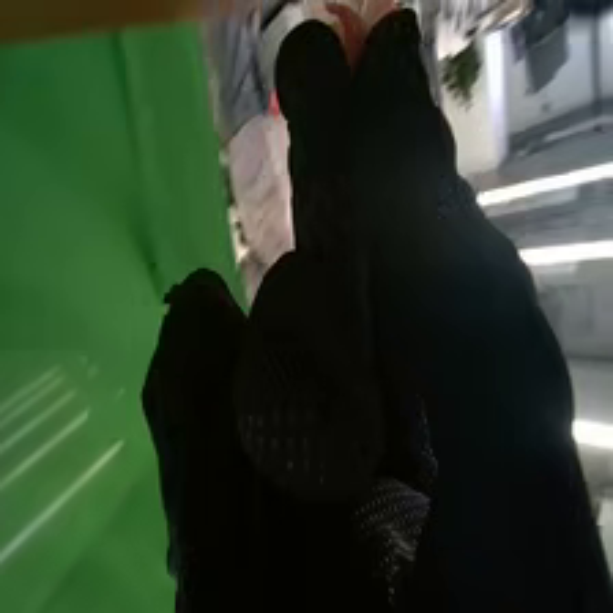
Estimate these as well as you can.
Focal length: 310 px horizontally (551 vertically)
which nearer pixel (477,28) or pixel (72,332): Pixel (72,332).
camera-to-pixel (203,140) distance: 132.0cm.
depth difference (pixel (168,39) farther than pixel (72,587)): 21.7cm.
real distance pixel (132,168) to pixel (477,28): 274.2cm.
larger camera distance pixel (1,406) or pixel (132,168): Pixel (132,168).
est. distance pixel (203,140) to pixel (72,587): 101.7cm.
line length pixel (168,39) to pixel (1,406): 88.2cm.
